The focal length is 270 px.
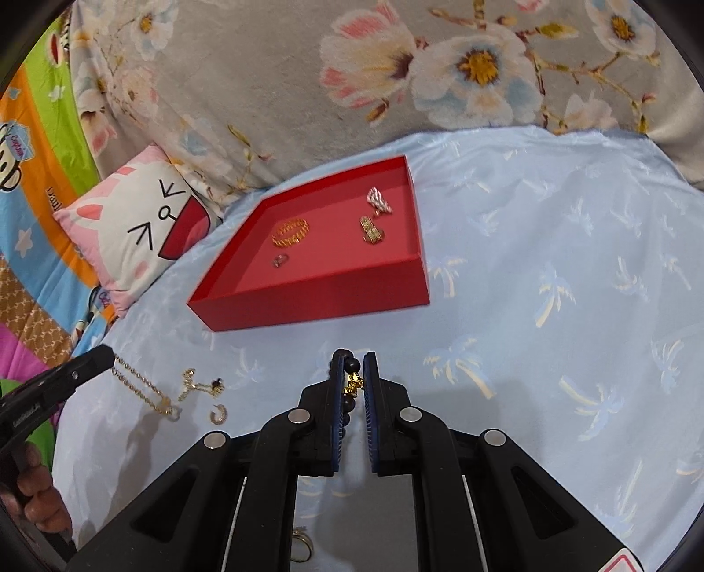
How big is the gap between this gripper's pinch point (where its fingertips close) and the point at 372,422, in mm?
49

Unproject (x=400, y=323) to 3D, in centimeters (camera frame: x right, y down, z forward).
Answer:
(3.7, 2.1, 21.0)

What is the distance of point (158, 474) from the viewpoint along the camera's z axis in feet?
0.531

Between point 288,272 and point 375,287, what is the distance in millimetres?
149

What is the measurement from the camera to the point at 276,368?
0.217m

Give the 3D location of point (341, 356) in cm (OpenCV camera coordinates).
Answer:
(-0.6, 2.7, 12.3)

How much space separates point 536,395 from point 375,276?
0.448 ft

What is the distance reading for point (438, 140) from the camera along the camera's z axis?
0.393m

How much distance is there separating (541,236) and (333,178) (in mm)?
296

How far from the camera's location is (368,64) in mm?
321

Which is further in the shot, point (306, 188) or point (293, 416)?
point (306, 188)

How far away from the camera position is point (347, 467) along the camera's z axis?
0.460ft

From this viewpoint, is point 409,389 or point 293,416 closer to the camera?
point 293,416

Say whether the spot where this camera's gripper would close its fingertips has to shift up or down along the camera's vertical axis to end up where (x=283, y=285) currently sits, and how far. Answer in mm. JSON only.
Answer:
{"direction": "up", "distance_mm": 45}

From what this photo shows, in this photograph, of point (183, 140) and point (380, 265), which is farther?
point (183, 140)

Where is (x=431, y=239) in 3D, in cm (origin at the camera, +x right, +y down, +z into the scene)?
(8.1, -6.0, 27.3)

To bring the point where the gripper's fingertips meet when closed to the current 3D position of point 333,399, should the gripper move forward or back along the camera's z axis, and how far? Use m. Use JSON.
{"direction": "back", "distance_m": 0.041}

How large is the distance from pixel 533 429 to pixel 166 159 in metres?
0.904

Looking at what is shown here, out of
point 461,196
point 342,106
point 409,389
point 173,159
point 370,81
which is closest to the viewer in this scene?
point 409,389

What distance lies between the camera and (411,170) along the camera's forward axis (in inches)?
14.63

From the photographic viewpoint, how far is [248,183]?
0.585 meters

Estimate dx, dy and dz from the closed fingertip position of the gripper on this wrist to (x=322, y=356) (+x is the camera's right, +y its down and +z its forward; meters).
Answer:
(-0.026, 0.011, 0.082)

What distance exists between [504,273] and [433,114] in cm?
34.6

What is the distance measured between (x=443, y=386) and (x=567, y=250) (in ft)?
0.542

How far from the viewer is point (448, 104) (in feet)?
1.163

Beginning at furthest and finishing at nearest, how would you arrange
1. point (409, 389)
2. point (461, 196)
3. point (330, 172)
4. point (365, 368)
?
1. point (330, 172)
2. point (461, 196)
3. point (409, 389)
4. point (365, 368)

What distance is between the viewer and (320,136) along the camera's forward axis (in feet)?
1.517
